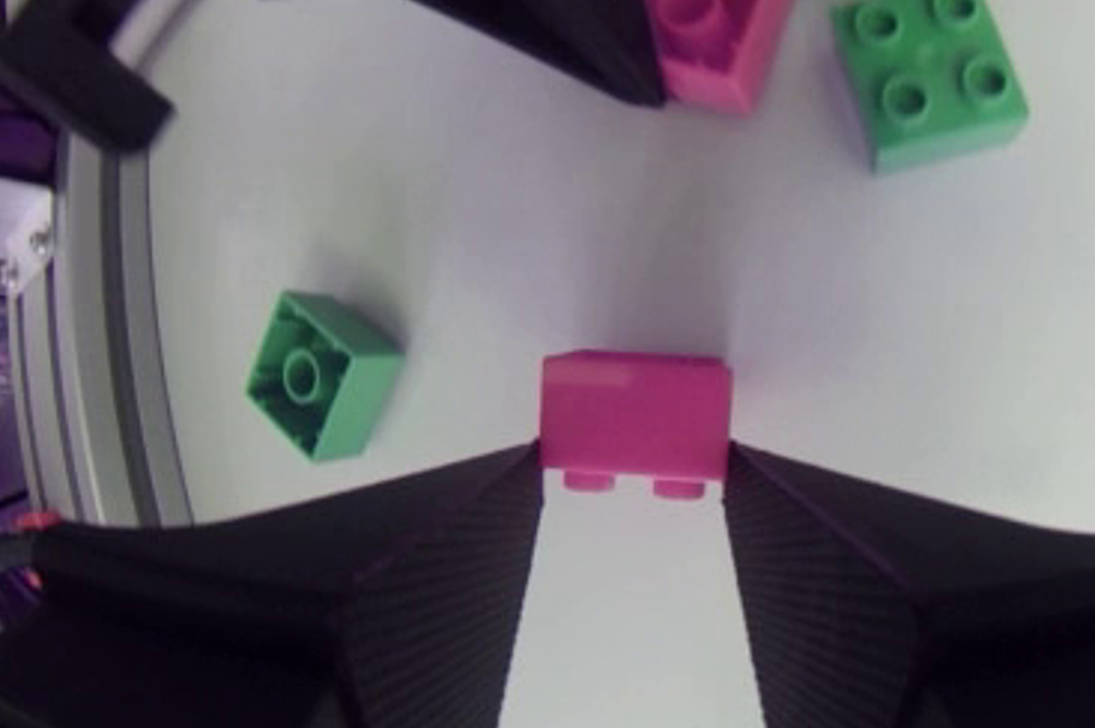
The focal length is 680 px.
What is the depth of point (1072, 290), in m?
0.12
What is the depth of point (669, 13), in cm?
12.6
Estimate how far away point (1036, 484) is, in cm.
11.7
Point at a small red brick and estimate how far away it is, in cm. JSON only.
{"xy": [634, 404], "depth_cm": 10.7}
